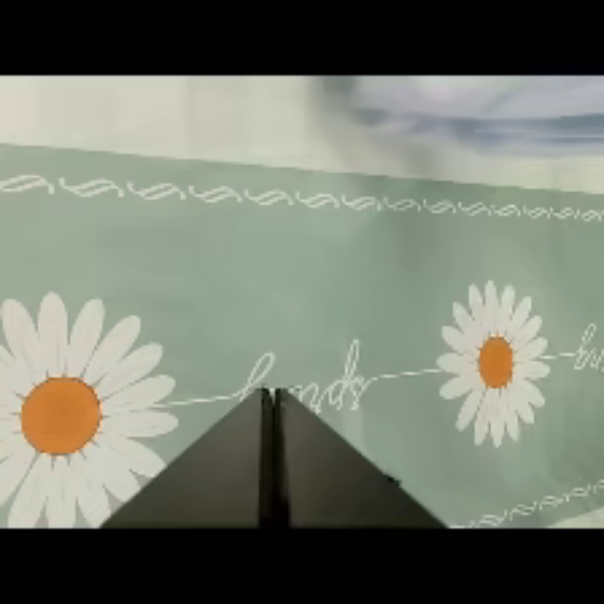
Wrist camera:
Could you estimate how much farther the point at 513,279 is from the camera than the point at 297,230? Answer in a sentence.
The point at 513,279 sits deeper in the scene than the point at 297,230, by 4.1 inches.

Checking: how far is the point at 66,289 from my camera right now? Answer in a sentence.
The point at 66,289 is at a depth of 12.5 inches.

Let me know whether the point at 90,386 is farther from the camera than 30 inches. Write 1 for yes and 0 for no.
0

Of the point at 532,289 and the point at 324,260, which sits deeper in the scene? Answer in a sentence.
In terms of distance to the camera, between the point at 532,289 and the point at 324,260 the larger belongs to the point at 532,289.

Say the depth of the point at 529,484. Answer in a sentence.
Looking through the camera, the point at 529,484 is about 19.6 inches away.

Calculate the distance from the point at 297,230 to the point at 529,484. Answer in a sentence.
The direct distance between the point at 297,230 and the point at 529,484 works out to 10.9 inches.

